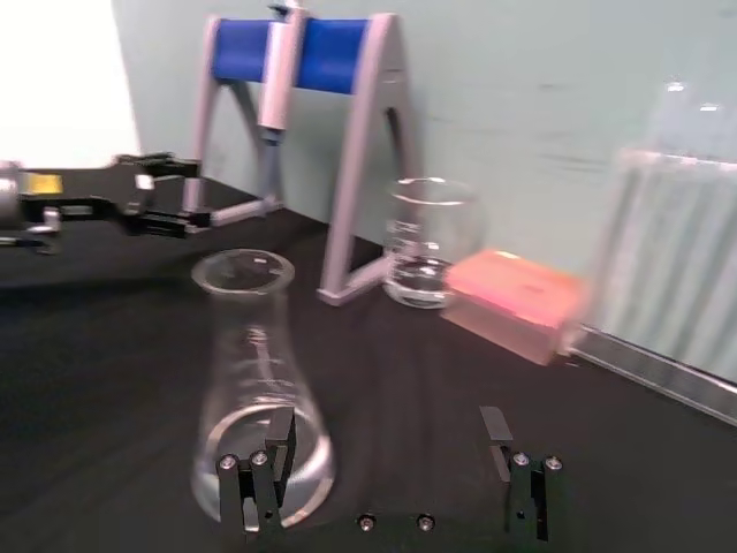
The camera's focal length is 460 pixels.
I need the actual distance from the spot at 594,328 to the spot at 78,107, not the on-screen one.
The Euclidean distance from the spot at 594,328 to the spot at 78,107 measures 108.0 cm.

How do the spot at 78,107 and the spot at 303,256 compare, which is closer to the camera?
When the spot at 78,107 and the spot at 303,256 are compared by distance to the camera, the closer is the spot at 303,256.

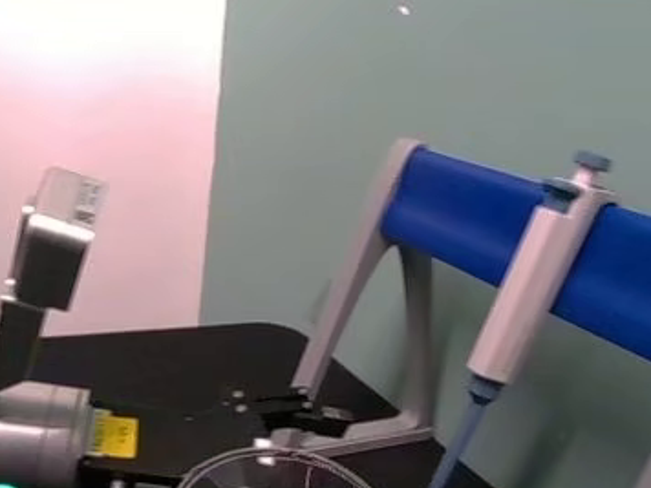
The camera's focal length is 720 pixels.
I need the actual distance from the spot at 454,273 to the spot at 101,359, not the on-screen one.
The Euclidean distance from the spot at 454,273 to the spot at 101,359 measures 35.5 cm.

How do the spot at 414,487 and the spot at 132,189 compare, which is closer to the camera?
When the spot at 414,487 and the spot at 132,189 are compared by distance to the camera, the closer is the spot at 414,487.

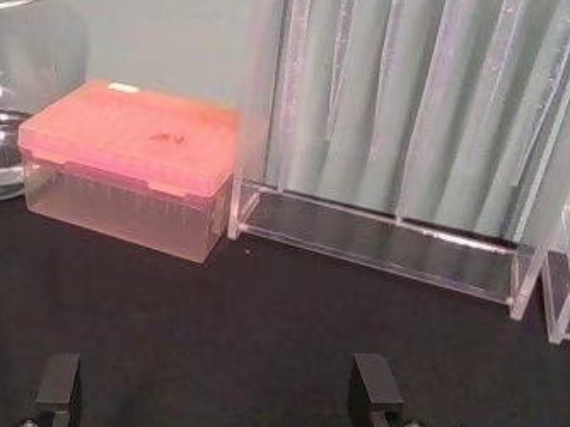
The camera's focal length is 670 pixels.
I need the actual distance from the spot at 290,410 to the spot at 4,265, not the on-screen one.
The Euclidean distance from the spot at 290,410 to the spot at 4,265 measures 16.1 cm.

How do the spot at 335,267 and the spot at 290,410 compare, which is closer to the camera?
When the spot at 335,267 and the spot at 290,410 are compared by distance to the camera, the closer is the spot at 290,410.

